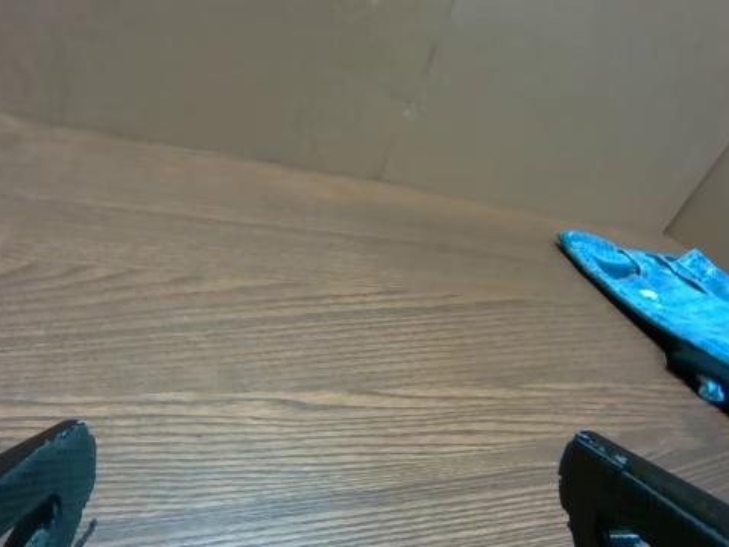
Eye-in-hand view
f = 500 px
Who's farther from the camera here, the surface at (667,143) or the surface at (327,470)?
the surface at (667,143)

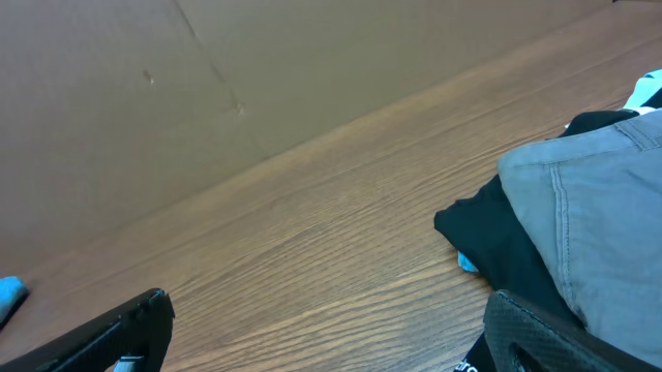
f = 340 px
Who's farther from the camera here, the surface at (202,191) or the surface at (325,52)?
the surface at (202,191)

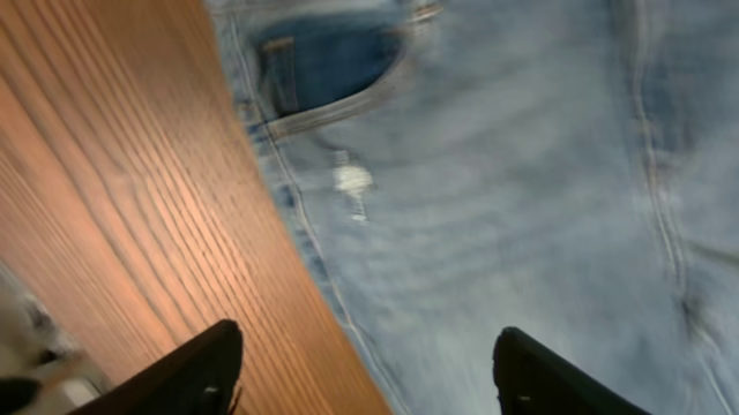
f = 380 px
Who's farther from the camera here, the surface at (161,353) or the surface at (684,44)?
the surface at (161,353)

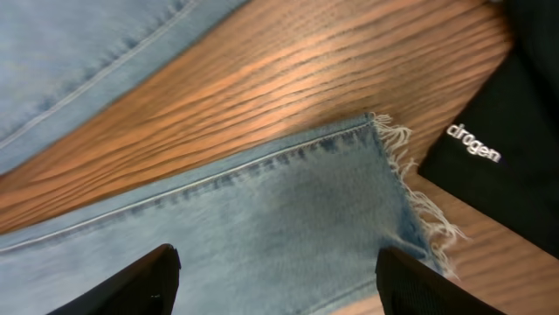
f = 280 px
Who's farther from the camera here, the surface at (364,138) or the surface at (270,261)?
the surface at (270,261)

